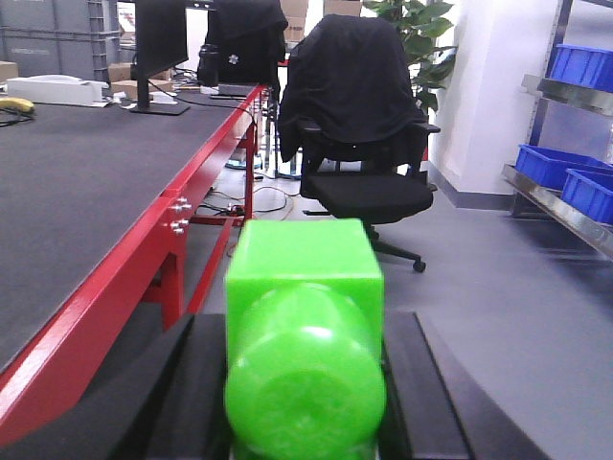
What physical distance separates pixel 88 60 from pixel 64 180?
1322 millimetres

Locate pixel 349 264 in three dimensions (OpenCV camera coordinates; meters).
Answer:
(0.011, 0.011, 0.094)

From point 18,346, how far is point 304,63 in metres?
1.853

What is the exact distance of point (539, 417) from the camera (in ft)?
4.908

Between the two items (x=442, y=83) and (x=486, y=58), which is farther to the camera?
(x=442, y=83)

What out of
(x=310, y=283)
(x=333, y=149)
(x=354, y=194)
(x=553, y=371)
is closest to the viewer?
(x=310, y=283)

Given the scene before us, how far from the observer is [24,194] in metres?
0.923

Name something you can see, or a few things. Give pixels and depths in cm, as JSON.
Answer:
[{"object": "monitor", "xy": [157, 43], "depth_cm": 159.7}, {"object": "green block", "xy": [304, 316], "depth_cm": 8.2}]

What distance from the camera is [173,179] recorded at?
3.463 feet

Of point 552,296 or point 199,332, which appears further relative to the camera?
point 552,296

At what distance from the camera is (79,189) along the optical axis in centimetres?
96.3

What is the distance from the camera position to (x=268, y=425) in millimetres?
80

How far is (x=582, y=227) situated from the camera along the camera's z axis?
216.0cm

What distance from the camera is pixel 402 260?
2.393 m

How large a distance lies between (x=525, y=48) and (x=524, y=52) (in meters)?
0.021

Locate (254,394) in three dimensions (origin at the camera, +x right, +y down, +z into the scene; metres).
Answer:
(-0.007, 0.031, 0.080)

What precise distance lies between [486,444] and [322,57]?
2190 millimetres

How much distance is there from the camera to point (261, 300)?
3.52 inches
